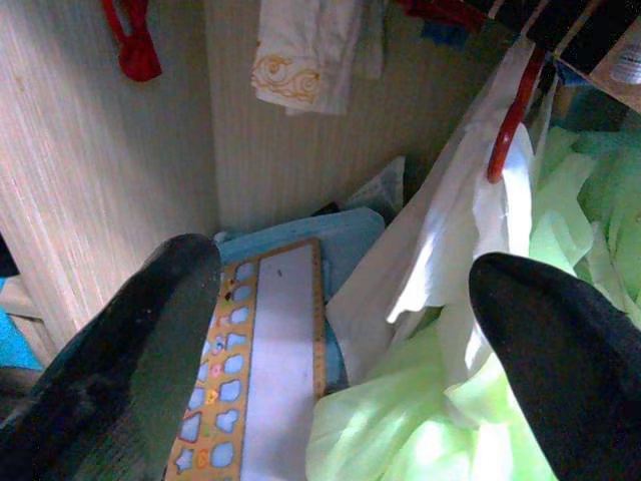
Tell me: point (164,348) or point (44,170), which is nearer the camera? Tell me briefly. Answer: Point (164,348) is closer to the camera.
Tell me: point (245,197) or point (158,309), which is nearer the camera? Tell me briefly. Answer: Point (158,309) is closer to the camera.
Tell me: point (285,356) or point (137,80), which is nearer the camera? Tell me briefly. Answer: Point (137,80) is closer to the camera.
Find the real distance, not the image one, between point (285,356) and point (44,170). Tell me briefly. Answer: They're about 32.4 centimeters apart.
